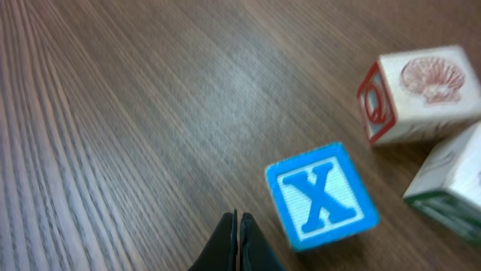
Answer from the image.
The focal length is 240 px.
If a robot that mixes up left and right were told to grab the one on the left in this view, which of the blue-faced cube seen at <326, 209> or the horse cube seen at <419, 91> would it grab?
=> the horse cube
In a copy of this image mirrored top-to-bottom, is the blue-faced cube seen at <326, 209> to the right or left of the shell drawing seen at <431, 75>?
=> left
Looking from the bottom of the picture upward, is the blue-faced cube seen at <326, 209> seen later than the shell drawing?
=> no
